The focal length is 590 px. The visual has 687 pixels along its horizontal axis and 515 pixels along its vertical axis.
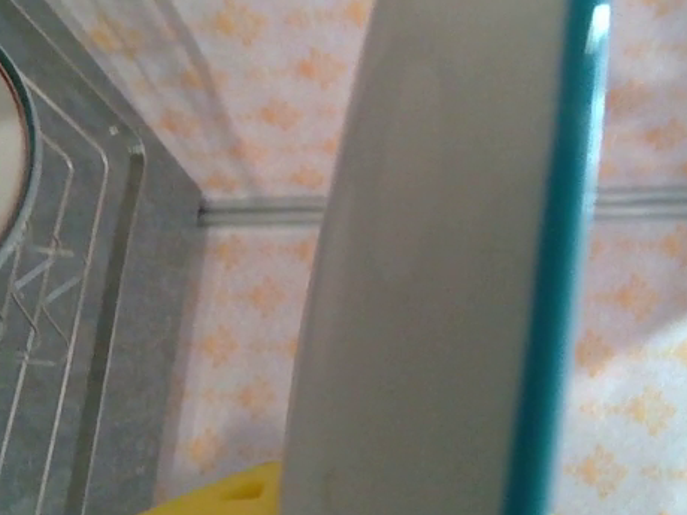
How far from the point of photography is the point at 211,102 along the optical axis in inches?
25.63

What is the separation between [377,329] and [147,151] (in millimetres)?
689

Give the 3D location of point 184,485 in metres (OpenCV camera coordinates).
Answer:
(-0.207, 0.298, 0.756)

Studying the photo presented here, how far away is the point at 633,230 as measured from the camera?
2.552 ft

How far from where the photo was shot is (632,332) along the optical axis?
0.732 meters

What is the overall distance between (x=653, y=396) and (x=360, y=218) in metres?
0.761

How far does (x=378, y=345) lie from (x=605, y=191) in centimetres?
79.6

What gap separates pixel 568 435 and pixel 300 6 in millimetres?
564

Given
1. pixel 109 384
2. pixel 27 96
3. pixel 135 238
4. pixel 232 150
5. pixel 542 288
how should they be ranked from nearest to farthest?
pixel 542 288 → pixel 27 96 → pixel 109 384 → pixel 135 238 → pixel 232 150

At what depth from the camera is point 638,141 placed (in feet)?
2.197

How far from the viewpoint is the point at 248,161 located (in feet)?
2.522

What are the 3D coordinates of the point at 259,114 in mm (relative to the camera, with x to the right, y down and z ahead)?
(-96, -162, 668)

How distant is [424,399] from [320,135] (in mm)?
669

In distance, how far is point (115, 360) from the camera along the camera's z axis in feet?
2.022

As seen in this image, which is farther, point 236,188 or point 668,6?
point 236,188

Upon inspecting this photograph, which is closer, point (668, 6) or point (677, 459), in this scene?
point (668, 6)

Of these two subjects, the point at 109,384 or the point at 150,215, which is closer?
the point at 109,384

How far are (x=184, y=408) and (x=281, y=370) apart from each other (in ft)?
0.470

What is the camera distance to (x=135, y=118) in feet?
2.190

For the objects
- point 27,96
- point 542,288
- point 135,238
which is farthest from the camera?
point 135,238

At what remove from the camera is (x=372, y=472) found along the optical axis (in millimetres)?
54

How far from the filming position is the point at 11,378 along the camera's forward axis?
0.469 m

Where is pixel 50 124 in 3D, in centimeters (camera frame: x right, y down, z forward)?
(-26.1, -11.8, 52.1)
